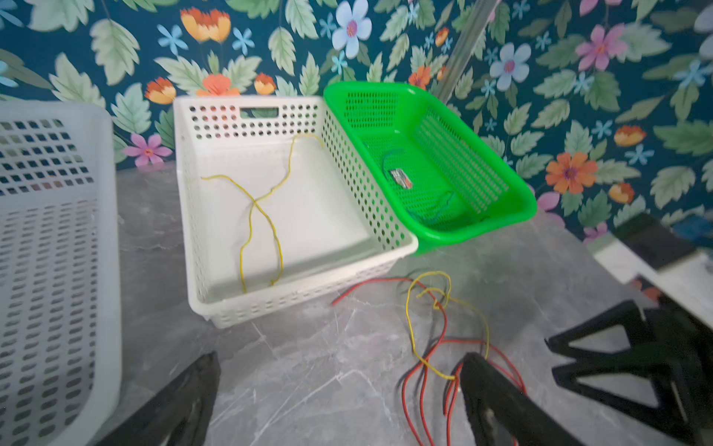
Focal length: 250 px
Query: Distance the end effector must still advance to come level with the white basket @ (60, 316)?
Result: 12.6 cm in the pointing direction.
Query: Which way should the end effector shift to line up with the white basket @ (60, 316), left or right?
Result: Left for the white basket @ (60, 316).
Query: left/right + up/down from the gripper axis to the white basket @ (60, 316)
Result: Shift 29.3 cm left and 10.7 cm down.
